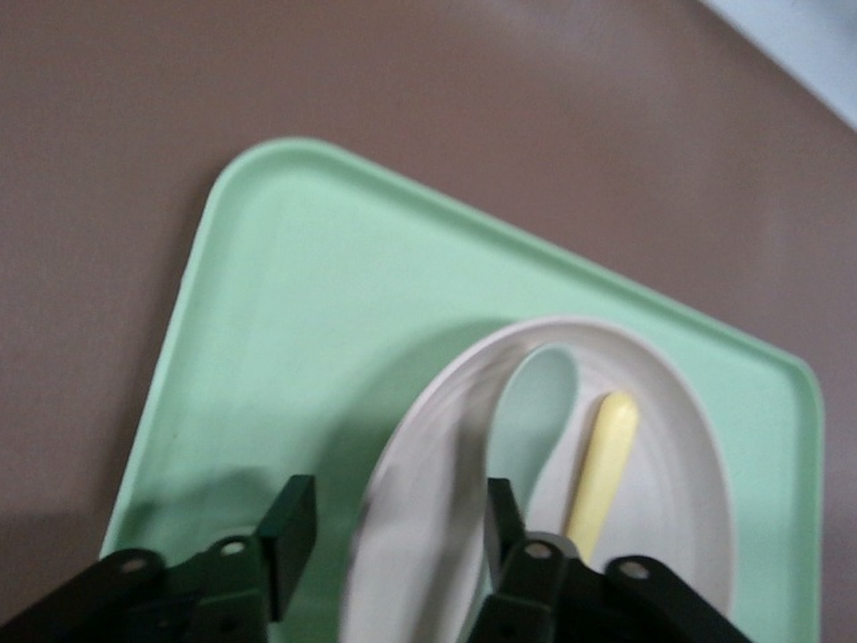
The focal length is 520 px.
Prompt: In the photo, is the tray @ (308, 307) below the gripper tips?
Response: no

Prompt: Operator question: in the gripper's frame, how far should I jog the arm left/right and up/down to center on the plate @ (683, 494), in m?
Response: right by 0.132, down by 0.026

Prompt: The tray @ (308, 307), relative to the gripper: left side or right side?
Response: left

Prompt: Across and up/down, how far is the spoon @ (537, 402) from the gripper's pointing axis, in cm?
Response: right by 5.3, up by 2.7

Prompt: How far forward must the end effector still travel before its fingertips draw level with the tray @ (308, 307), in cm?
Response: 2.2

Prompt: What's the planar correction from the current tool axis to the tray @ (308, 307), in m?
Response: left by 0.033, up by 0.067

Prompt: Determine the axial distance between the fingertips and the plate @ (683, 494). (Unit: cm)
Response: 8.4

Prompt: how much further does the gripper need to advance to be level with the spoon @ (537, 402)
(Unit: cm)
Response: 5.0

